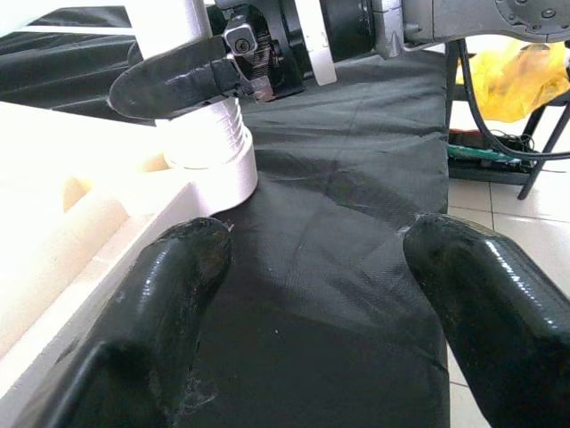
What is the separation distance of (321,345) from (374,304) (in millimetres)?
34

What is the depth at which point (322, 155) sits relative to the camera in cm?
28.6

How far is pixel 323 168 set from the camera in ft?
0.899

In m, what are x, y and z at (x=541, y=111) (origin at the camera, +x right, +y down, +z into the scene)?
(0.631, -0.263, 0.905)

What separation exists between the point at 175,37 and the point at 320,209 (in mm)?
130

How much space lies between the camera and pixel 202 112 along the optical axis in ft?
0.638

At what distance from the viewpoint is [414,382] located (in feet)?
0.520

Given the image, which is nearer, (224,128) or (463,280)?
(463,280)

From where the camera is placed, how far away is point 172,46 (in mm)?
176

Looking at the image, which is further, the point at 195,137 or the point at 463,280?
the point at 195,137

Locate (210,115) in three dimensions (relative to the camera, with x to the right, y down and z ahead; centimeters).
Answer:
(-4.3, -5.5, 19.7)

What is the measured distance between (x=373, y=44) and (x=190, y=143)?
0.367 feet

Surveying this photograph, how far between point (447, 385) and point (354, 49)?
0.519 ft

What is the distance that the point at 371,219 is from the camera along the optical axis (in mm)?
229

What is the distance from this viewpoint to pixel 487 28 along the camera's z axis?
0.504 ft

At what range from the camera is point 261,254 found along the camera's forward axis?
0.721 ft

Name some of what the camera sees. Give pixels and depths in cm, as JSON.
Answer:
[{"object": "yellow bag", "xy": [517, 80], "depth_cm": 82.4}]

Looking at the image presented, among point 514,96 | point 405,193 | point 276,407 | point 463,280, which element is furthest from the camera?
point 514,96
